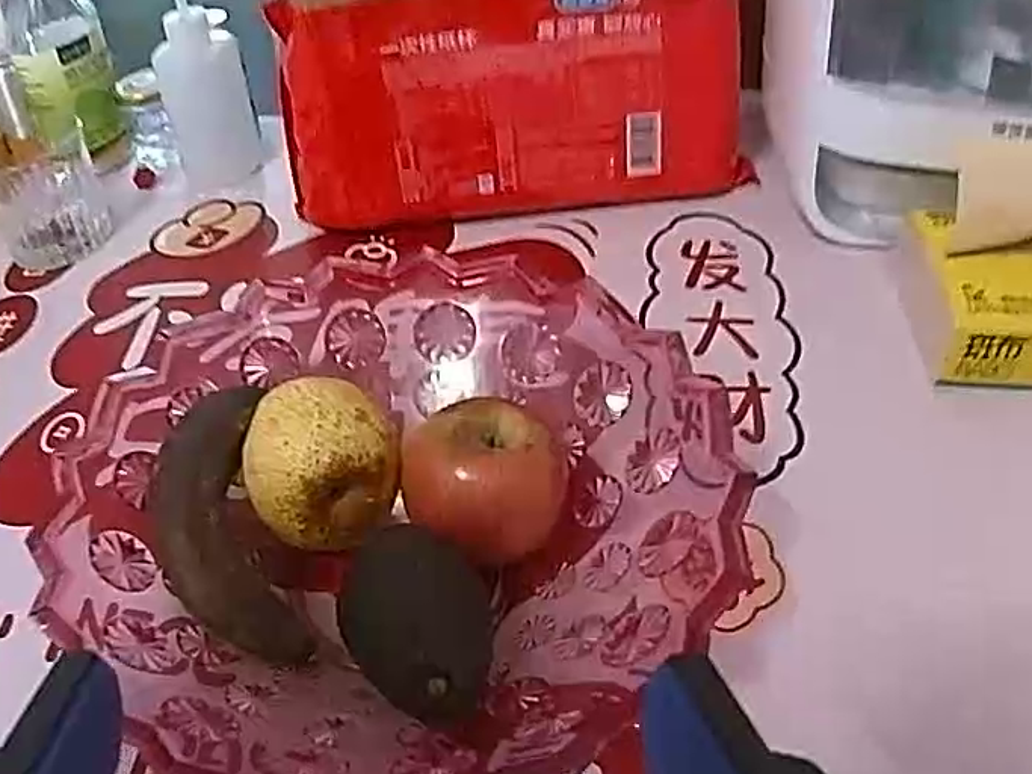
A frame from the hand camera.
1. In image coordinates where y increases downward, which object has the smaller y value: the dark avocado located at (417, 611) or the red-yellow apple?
The red-yellow apple
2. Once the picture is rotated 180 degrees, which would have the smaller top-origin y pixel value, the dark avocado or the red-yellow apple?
The dark avocado
